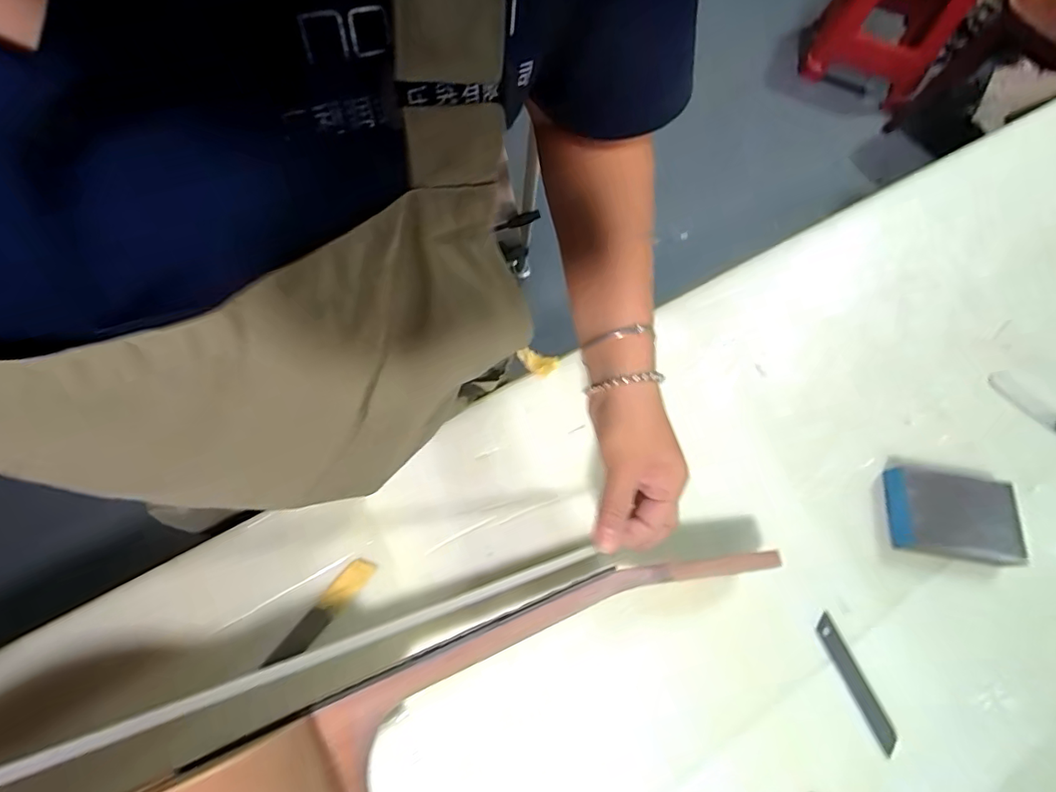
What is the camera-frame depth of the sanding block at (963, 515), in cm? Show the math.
Edges: (884, 502), (1021, 526)
Physical size across the line of sight ≈ 11.9 cm
Size in pixels = √((1021 - 884)² + (526 - 502)²) = 139 px
Focal length ≈ 490 px
Depth = focal length × physical size / size in pixels = 490 × 11.9 / 139 = 41.9 cm
